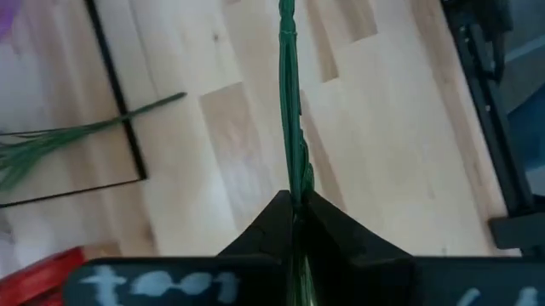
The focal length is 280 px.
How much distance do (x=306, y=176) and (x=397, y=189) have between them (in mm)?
173

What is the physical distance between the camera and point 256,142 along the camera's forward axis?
263 mm

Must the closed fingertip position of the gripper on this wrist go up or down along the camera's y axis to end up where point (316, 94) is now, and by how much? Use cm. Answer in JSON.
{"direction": "up", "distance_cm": 7.5}

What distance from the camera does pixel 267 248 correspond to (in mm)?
62

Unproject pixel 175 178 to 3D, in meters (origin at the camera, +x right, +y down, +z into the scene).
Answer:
(-0.099, 0.024, 0.277)

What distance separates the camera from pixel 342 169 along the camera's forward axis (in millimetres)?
250

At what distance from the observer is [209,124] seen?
0.270m

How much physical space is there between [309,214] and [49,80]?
0.349 meters

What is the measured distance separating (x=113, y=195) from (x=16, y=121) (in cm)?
14.6

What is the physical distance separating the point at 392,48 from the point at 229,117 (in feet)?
0.526

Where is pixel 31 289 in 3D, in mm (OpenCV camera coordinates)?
(-221, 122, 249)

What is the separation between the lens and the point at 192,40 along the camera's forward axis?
27.1 cm

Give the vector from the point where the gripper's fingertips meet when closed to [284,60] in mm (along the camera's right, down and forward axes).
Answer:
(-6, -53, -11)

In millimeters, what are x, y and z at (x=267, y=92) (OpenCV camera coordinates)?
(-6, -60, 260)

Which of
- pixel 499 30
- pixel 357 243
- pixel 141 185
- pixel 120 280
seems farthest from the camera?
pixel 141 185

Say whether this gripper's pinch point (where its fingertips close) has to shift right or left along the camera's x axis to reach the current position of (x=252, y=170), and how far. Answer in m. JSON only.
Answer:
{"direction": "left", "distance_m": 0.031}

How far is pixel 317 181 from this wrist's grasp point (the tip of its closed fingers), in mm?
147

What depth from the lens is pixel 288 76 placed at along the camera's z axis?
0.099m

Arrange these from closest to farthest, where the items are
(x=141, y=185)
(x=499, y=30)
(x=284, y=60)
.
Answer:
1. (x=284, y=60)
2. (x=499, y=30)
3. (x=141, y=185)

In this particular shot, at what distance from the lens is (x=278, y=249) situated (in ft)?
0.202

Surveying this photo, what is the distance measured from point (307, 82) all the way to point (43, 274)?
1.018ft

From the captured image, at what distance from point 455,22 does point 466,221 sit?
0.554 feet

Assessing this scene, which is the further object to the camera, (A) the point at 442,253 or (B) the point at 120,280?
(A) the point at 442,253

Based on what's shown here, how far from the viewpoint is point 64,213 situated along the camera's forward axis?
0.300 metres

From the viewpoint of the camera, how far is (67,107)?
11.65 inches

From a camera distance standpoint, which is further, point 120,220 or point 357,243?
point 120,220
